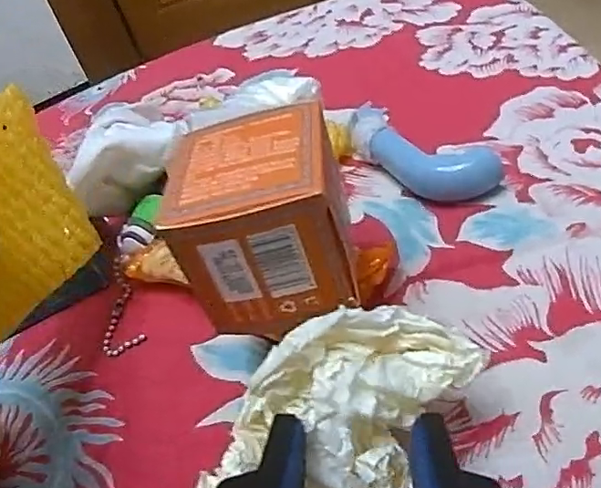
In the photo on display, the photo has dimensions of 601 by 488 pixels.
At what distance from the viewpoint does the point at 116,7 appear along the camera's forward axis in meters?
1.840

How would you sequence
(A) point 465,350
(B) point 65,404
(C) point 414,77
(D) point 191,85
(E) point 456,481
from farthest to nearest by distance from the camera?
(D) point 191,85 → (C) point 414,77 → (B) point 65,404 → (A) point 465,350 → (E) point 456,481

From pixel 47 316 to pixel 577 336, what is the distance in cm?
21.9

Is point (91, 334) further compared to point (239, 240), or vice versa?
point (91, 334)

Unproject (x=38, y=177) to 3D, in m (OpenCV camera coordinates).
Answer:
(-0.095, -0.025, 0.187)

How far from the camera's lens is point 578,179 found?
0.196m

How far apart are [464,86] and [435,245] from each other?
0.114 metres

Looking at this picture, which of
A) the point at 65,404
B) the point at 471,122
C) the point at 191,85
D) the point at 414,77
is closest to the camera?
the point at 65,404

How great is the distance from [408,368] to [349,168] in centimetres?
13.9

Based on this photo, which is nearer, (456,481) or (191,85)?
(456,481)

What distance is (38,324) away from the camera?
239mm

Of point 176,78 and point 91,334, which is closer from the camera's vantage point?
point 91,334

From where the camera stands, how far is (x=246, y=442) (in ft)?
0.405

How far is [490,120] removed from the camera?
0.240 metres

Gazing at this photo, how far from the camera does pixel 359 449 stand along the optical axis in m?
0.112

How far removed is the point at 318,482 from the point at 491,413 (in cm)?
6.1

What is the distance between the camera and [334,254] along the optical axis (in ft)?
0.463

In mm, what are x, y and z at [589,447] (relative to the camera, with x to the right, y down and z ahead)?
(76, 53, 126)

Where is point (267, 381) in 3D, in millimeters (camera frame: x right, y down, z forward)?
(-7, 30, 120)

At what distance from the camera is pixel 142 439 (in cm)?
17.6

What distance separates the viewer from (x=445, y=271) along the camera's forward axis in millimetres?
185

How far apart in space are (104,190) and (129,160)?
0.019m

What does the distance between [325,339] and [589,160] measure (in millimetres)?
149
